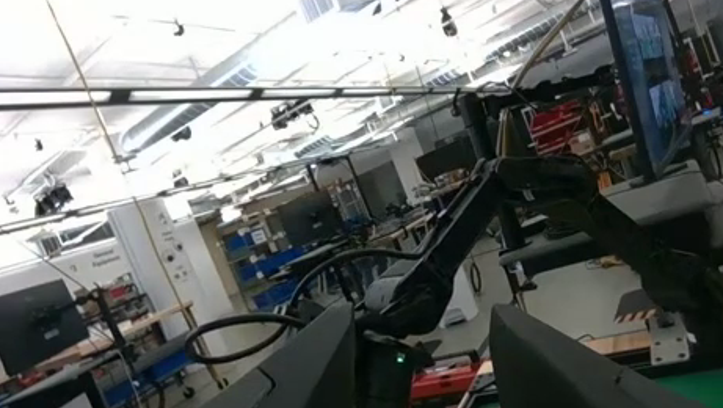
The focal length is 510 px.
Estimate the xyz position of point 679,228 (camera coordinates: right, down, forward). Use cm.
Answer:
(66.6, 5.1, 103.4)

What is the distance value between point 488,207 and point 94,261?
17.546ft

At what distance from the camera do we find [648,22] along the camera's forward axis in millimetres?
1168

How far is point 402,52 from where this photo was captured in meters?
5.409

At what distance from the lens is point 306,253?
473.2 cm

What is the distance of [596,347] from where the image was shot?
2.790 feet

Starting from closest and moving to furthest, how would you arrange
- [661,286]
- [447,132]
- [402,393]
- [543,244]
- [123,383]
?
[402,393] → [661,286] → [543,244] → [123,383] → [447,132]

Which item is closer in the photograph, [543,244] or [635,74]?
[635,74]

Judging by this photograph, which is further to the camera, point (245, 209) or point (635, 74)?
point (245, 209)

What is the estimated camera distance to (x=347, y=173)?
221.17 inches

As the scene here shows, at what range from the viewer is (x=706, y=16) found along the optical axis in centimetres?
430.4

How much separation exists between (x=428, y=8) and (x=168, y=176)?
3201 mm

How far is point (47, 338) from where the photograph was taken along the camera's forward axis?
292.7cm

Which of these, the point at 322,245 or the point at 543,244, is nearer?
the point at 543,244

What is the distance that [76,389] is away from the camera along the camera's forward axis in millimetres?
3025

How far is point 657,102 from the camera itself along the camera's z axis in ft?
3.656

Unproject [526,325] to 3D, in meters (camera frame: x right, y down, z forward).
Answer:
(0.030, 0.022, 0.091)

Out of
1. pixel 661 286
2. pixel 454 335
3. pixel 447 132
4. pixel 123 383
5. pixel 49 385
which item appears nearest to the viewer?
pixel 661 286

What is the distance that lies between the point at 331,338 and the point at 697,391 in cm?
73.3

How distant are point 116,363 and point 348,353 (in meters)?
3.751

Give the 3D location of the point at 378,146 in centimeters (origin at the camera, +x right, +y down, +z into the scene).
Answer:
(19.3, -62.2, 565.1)

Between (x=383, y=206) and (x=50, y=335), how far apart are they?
3379 mm

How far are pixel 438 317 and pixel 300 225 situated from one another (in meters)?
4.311
